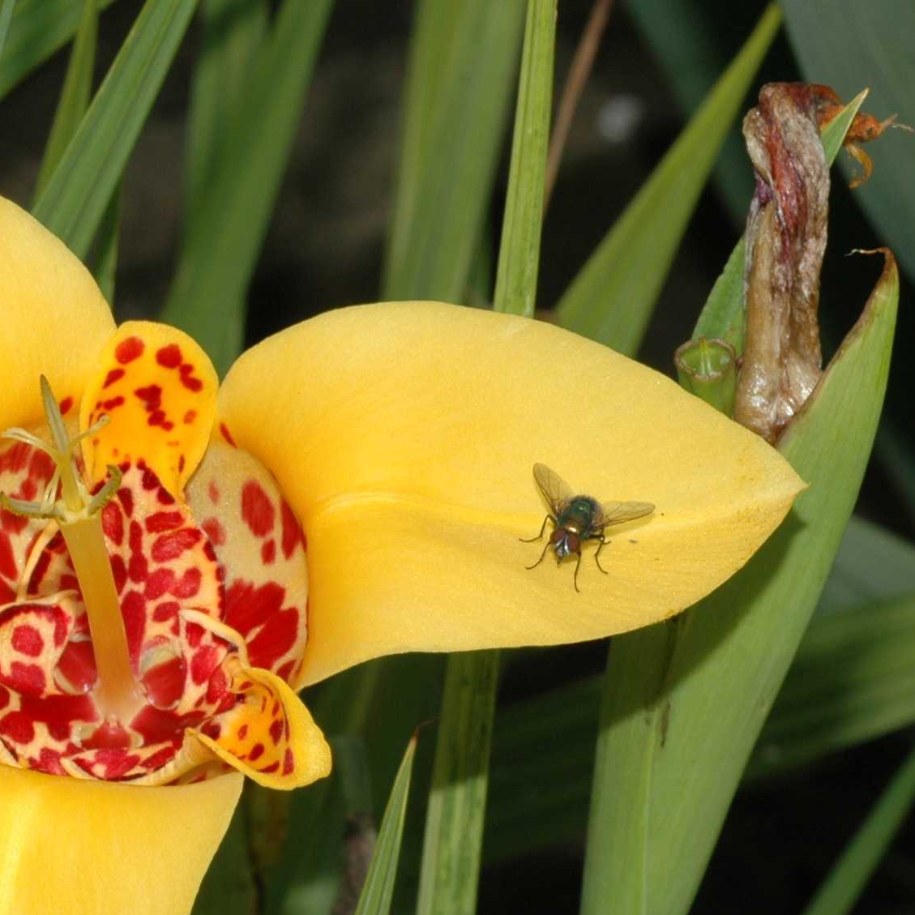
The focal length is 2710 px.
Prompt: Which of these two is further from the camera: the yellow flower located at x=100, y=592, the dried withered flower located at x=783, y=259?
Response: the yellow flower

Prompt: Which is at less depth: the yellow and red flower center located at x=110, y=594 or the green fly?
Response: the green fly

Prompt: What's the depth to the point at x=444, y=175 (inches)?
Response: 11.8 inches

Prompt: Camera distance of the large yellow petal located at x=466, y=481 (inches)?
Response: 8.8 inches

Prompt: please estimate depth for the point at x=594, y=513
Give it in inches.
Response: 8.2 inches

